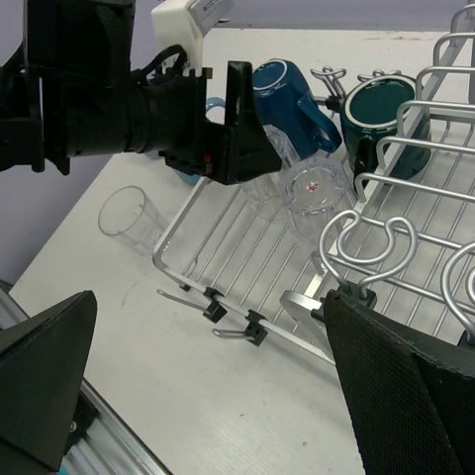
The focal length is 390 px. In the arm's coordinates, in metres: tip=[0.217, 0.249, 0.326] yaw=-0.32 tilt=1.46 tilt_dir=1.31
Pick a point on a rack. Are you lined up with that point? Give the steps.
Rack: pixel (450, 223)
Going straight down, the gripper lands at: (350, 414)
Error right in the picture: about 0.144 m
Error up in the picture: about 0.187 m
Picture right, in the arm's axes = (cos(yaw), sin(yaw)) = (cos(-0.32), sin(-0.32)) = (0.949, -0.315)
Picture up, in the arm's axes = (-sin(yaw), cos(yaw)) = (0.315, 0.949)
Move = error right * picture right + error up * picture up = 0.144 * (0.949, -0.315) + 0.187 * (0.315, 0.949) = (0.196, 0.132) m
Target = tip + move = (0.217, 0.249) + (0.196, 0.132) = (0.413, 0.381) m
Length of the move = sqrt(0.196^2 + 0.132^2) = 0.236 m
Lined up (within 0.02 m)? 0.236 >= 0.02, so no
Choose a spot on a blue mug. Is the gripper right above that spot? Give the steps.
Blue mug: pixel (287, 106)
Going straight down, the gripper lands at: (350, 414)
Error right in the picture: about 0.011 m, ignoring height (the point only appears left of the landing spot because of the viewpoint)
Error up in the picture: about 0.300 m
Picture right, in the arm's axes = (cos(yaw), sin(yaw)) = (cos(-0.32), sin(-0.32)) = (0.949, -0.315)
Picture up, in the arm's axes = (-sin(yaw), cos(yaw)) = (0.315, 0.949)
Move = error right * picture right + error up * picture up = 0.011 * (0.949, -0.315) + 0.300 * (0.315, 0.949) = (0.105, 0.281) m
Target = tip + move = (0.217, 0.249) + (0.105, 0.281) = (0.322, 0.530) m
Length of the move = sqrt(0.105^2 + 0.281^2) = 0.300 m
Lined up (within 0.02 m)? 0.300 >= 0.02, so no
